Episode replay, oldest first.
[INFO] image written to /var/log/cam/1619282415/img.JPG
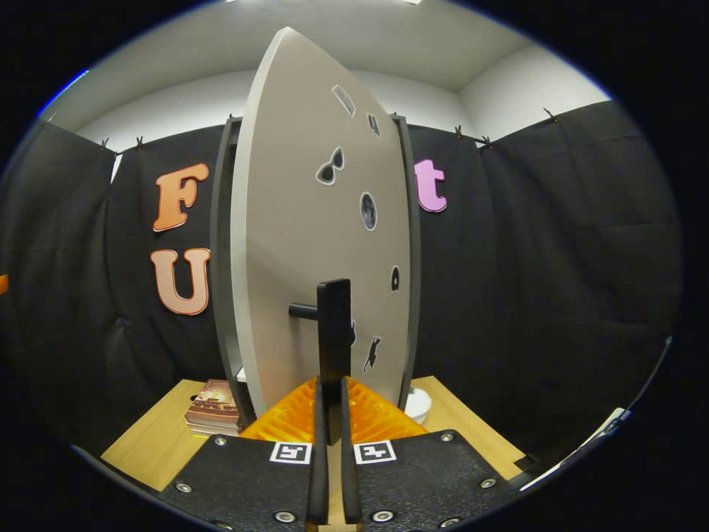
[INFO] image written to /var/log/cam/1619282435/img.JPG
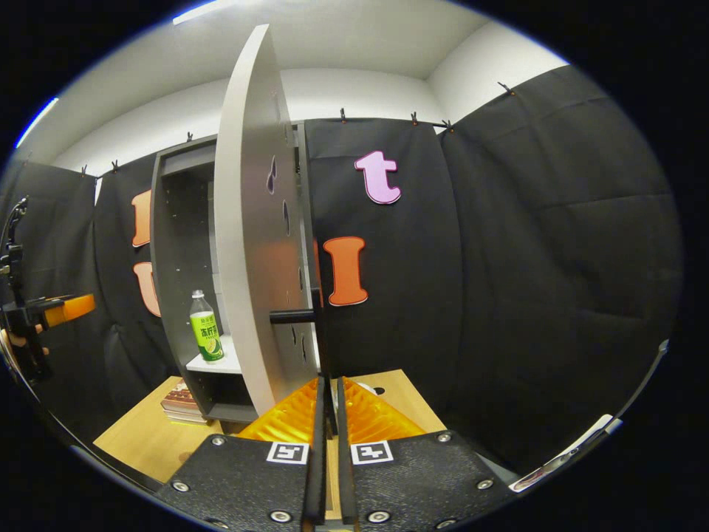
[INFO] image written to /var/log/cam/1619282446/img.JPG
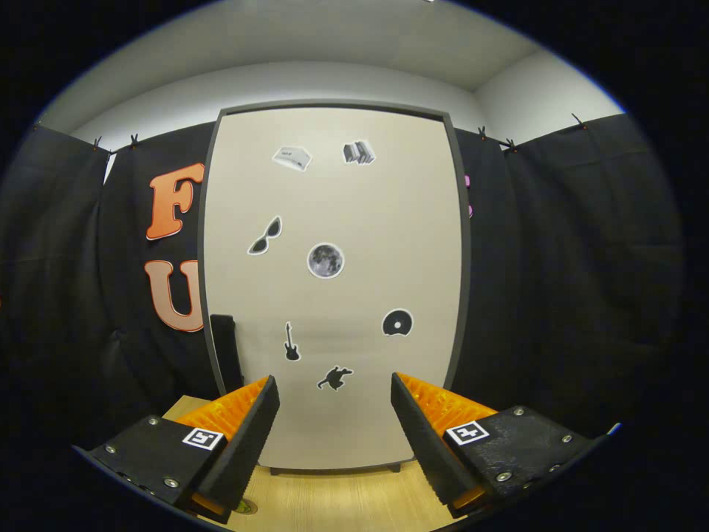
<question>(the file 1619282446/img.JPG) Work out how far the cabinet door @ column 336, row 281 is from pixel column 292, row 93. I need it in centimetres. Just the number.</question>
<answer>127.2</answer>
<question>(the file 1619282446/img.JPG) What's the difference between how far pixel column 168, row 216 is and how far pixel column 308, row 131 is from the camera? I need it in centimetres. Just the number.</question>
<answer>43.1</answer>
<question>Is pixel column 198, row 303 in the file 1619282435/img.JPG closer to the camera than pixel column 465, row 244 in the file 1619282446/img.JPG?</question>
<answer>no</answer>
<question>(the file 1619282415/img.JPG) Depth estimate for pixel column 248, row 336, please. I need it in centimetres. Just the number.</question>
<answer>11.4</answer>
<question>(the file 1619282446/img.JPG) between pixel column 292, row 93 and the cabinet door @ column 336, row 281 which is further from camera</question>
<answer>pixel column 292, row 93</answer>
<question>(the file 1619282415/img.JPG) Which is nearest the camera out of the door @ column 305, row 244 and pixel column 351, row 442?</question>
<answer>pixel column 351, row 442</answer>
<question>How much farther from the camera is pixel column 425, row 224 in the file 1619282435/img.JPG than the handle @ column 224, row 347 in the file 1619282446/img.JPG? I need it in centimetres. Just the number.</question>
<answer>77.6</answer>
